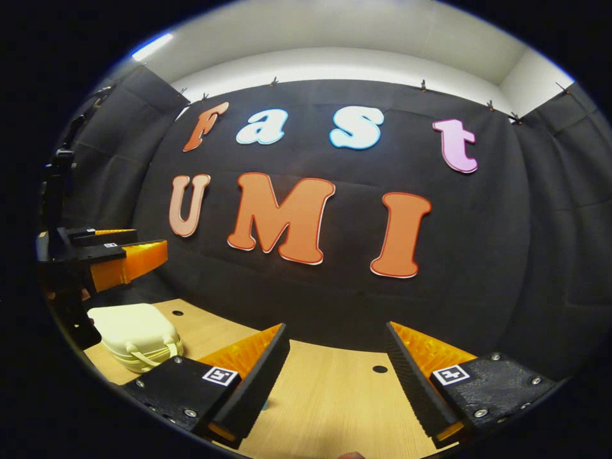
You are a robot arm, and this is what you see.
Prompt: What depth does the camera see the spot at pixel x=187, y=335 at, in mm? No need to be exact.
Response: 563 mm

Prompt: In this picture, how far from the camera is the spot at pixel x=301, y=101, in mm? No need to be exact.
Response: 732 mm

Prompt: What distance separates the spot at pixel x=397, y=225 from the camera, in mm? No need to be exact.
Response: 575 mm

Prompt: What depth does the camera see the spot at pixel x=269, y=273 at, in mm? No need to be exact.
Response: 683 mm

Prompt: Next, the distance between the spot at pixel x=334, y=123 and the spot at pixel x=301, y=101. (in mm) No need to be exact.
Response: 231 mm

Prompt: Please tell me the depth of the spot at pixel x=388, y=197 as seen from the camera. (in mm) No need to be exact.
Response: 585 mm

